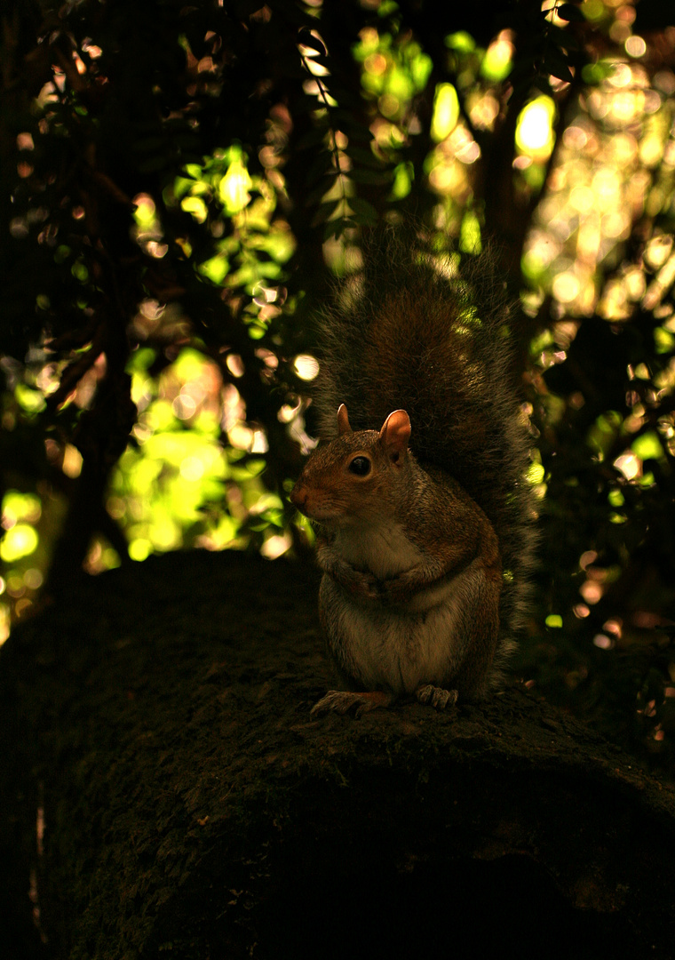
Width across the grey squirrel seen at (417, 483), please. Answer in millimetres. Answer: roughly 125 mm
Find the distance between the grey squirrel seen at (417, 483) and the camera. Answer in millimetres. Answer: roughly 695 mm
